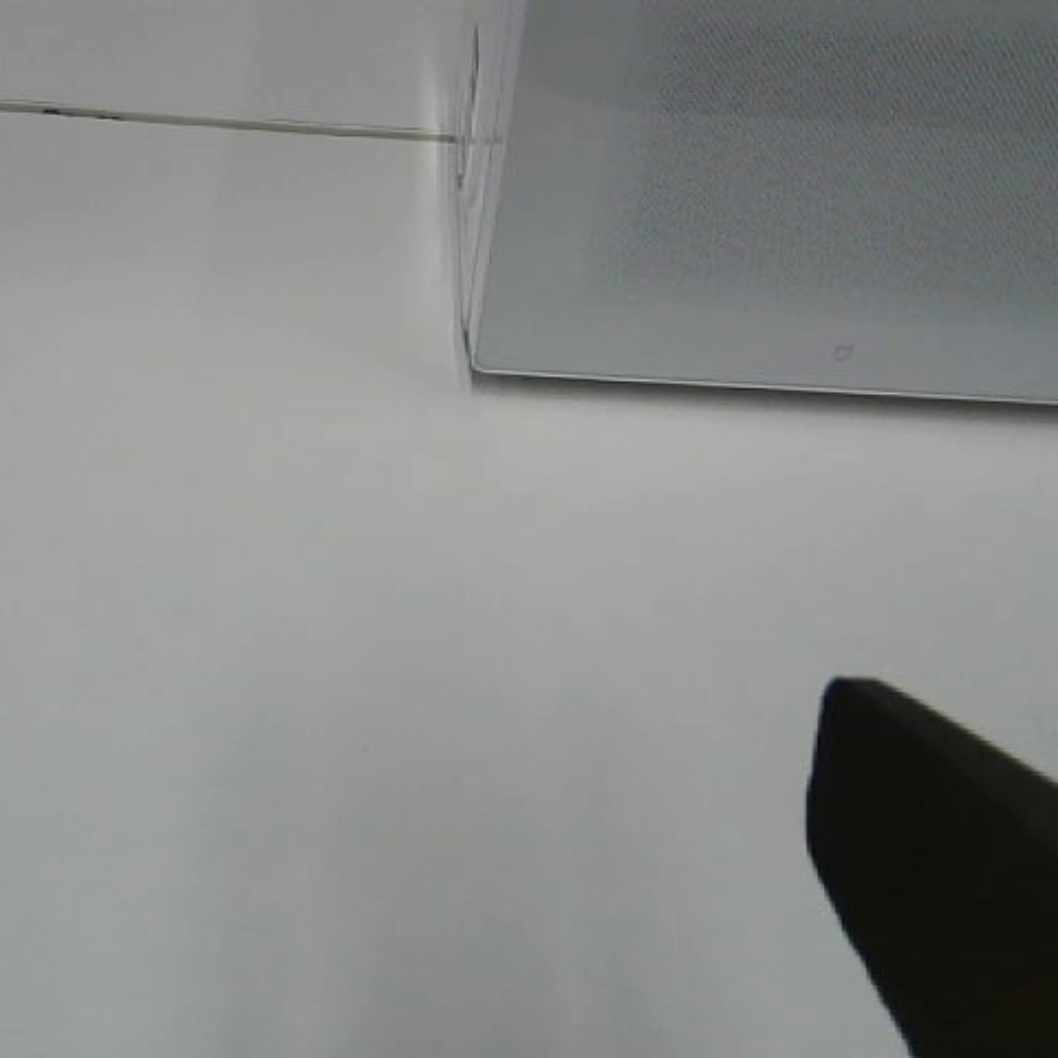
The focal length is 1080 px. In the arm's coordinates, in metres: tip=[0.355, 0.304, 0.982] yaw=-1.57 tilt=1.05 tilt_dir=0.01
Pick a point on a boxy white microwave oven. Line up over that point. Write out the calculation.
Boxy white microwave oven: at (838, 197)
Spot straight below the gripper: below the picture
Offset right in the picture ≈ 0.176 m
Offset up in the picture ≈ 0.307 m
Picture right, in the arm's axes = (cos(yaw), sin(yaw)) = (cos(-1.57), sin(-1.57)) = (0.001, -1.000)
Picture up, in the arm's axes = (-sin(yaw), cos(yaw)) = (1.000, 0.001)
Move = offset right · picture right + offset up · picture up = 0.176 · (0.001, -1.000) + 0.307 · (1.000, 0.001) = (0.307, -0.176) m
Target = tip + move = (0.355, 0.304) + (0.307, -0.176) = (0.662, 0.128) m
Length of the move = √(0.307² + (-0.176)²) = 0.354 m
Lined up already (within 0.02 m)? 0.354 ≥ 0.02, so no
